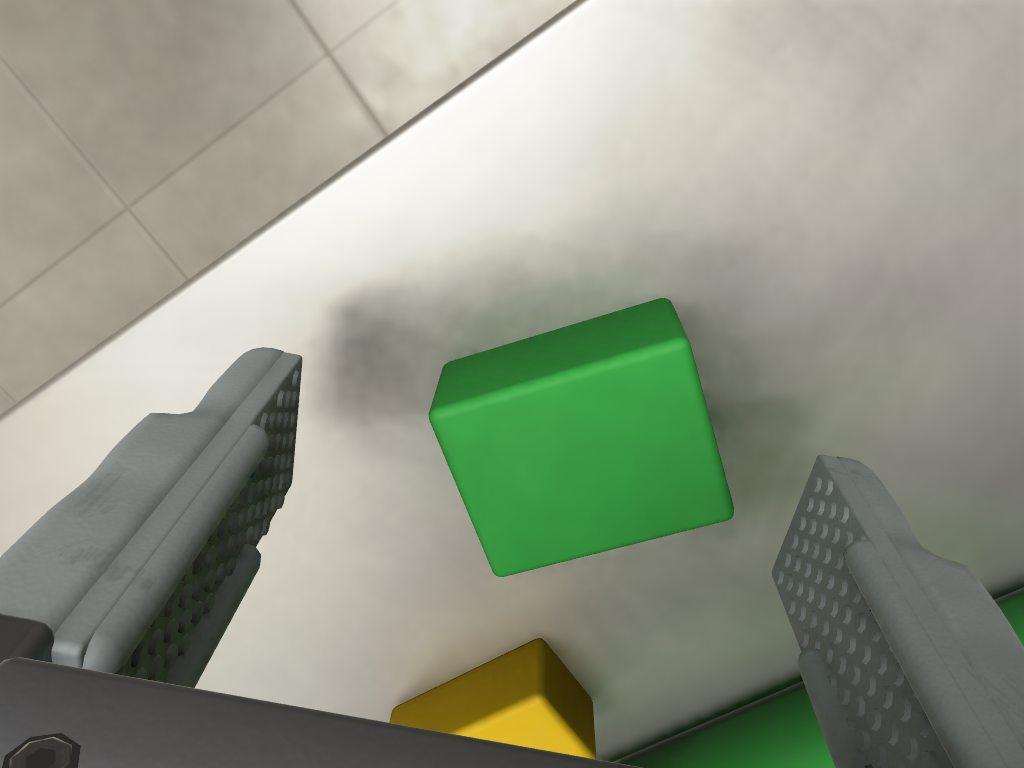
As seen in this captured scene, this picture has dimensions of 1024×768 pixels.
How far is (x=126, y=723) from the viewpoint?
59mm

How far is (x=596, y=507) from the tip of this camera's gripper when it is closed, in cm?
1.3

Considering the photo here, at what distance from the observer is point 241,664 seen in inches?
8.32

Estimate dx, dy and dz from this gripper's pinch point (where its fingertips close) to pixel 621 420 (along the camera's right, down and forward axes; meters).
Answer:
(0.013, -0.009, -0.004)

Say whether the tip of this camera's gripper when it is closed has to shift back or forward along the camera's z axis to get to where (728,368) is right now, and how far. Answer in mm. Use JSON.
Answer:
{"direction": "forward", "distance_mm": 19}

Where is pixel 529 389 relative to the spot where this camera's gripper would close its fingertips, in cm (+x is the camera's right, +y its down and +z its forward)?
(-0.4, -1.5, -0.6)

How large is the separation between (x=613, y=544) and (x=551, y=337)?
0.04 m

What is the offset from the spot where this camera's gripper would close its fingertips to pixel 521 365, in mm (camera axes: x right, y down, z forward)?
(-5, -19, 3)

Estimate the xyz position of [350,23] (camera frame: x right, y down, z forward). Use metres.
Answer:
(-0.167, -0.373, 0.837)

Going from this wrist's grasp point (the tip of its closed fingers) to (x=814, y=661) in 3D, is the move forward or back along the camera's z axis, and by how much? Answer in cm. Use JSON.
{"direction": "back", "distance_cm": 2.2}

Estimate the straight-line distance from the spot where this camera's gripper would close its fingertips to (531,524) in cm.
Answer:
1.3

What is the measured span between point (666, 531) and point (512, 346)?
48 millimetres

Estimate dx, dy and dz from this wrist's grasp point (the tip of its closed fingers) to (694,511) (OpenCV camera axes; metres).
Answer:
(0.028, 0.009, 0.003)

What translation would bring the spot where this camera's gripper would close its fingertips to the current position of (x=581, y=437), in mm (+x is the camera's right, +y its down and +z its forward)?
(6, -6, -2)

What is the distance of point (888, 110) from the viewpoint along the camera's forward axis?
14.9 centimetres

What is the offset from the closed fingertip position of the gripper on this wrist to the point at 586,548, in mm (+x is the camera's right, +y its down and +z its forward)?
(8, 17, 8)

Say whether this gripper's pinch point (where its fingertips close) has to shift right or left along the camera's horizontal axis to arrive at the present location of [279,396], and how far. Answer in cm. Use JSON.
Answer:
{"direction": "left", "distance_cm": 4.5}

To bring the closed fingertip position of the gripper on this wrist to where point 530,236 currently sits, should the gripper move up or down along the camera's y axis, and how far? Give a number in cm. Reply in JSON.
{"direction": "up", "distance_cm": 4.5}

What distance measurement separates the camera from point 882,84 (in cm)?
14.7

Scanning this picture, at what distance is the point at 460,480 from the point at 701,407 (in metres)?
0.05
